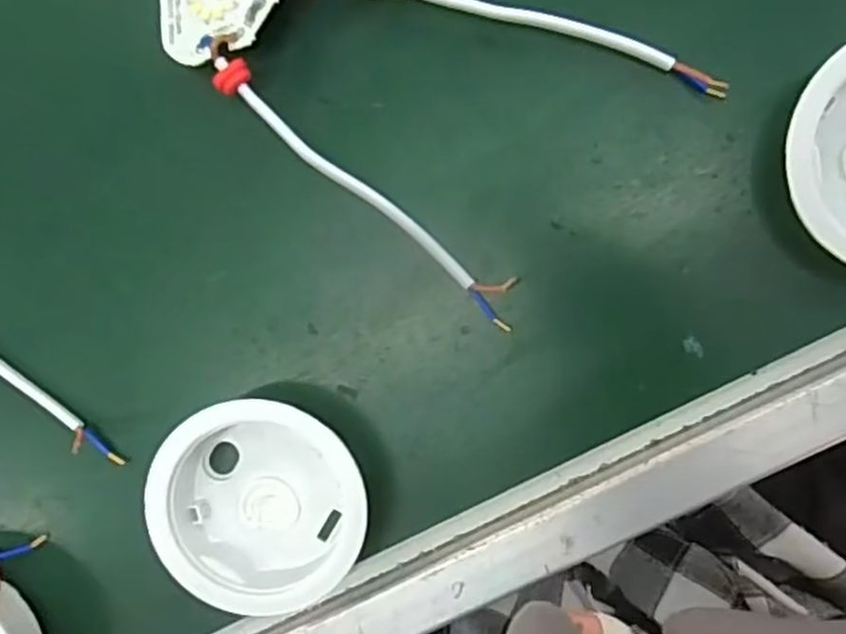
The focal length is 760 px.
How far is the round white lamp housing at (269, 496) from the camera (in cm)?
26.3
